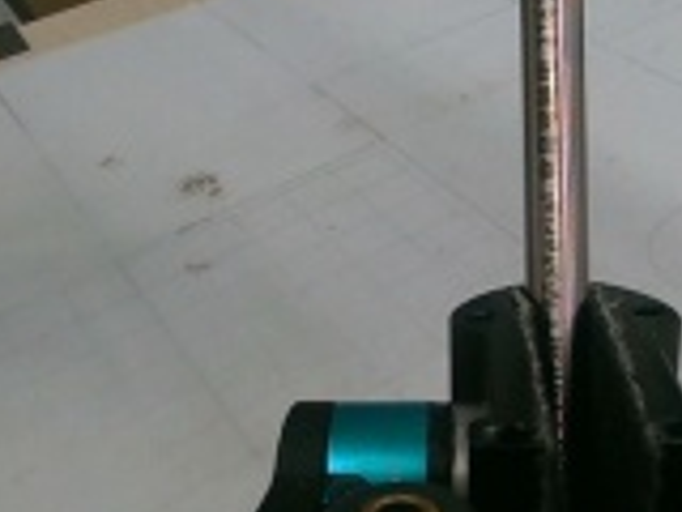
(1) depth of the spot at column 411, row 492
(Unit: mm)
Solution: Depth: 71 mm.
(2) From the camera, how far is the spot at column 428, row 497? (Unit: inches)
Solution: It's about 2.8 in away.
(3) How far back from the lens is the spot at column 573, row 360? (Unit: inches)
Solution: Depth: 4.0 in.
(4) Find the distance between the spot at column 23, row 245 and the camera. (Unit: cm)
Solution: Maybe 39.6 cm.
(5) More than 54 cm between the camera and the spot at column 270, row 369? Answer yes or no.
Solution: no
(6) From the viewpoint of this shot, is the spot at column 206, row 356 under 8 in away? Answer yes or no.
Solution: no
